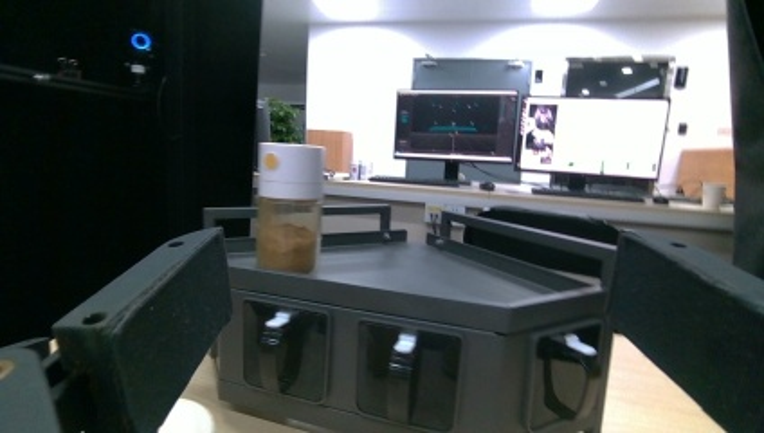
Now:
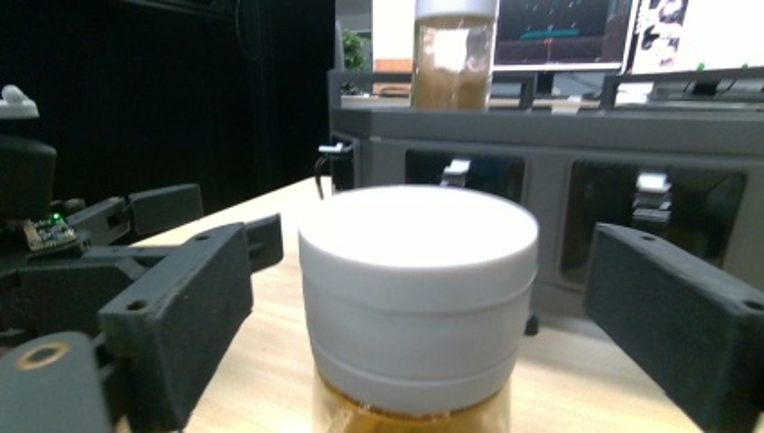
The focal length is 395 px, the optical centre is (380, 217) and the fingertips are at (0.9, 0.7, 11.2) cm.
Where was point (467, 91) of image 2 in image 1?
[298, 253]
